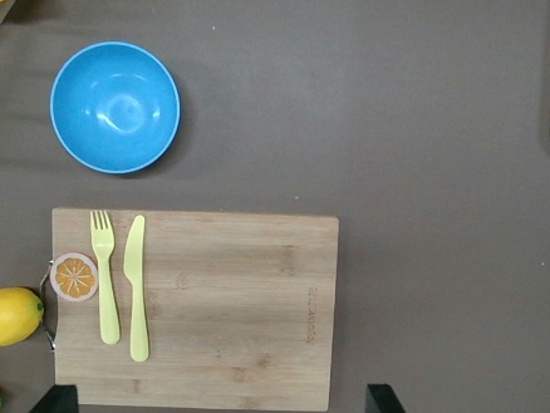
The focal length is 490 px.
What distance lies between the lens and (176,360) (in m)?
0.571

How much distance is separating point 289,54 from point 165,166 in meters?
0.190

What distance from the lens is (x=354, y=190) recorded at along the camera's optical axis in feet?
1.875

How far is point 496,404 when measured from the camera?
606mm

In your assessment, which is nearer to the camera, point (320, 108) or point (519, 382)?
point (320, 108)

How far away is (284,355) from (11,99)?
434 mm

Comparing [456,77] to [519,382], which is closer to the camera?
[456,77]

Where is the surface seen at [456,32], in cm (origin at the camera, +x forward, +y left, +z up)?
(55.9, -20.5, 19.7)

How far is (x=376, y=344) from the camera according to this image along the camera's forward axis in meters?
0.591

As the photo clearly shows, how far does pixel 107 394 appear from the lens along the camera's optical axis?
1.875 feet

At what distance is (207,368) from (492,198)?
0.391 meters

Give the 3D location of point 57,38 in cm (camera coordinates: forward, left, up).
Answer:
(53.7, 24.6, 19.0)

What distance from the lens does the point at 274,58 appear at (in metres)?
0.552

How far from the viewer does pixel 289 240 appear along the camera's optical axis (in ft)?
1.850

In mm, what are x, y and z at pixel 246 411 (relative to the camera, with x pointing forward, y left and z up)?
(592, 35, -251)

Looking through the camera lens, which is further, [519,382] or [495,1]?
[519,382]

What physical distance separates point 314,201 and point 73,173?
28.2 cm

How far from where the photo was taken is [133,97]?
53.5 cm

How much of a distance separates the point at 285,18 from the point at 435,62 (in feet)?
0.580

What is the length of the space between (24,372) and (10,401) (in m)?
0.042

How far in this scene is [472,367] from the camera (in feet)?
1.968
